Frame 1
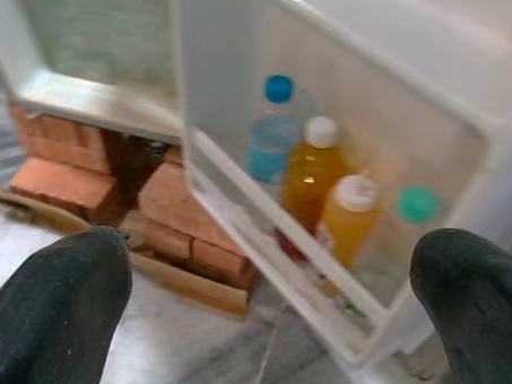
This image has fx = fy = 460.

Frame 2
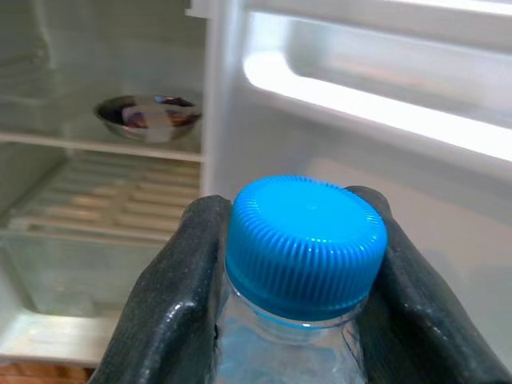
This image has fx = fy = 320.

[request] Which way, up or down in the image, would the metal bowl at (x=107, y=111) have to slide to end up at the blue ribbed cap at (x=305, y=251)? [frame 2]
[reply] Down
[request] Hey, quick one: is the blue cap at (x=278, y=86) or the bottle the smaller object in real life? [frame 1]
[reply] The blue cap
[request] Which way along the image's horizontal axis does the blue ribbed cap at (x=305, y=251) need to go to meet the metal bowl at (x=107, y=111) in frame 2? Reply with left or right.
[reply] Left
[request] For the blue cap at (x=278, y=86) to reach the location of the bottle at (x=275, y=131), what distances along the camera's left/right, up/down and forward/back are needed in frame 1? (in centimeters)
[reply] 0.1 centimetres to the left, 3.8 centimetres down, 3.6 centimetres forward
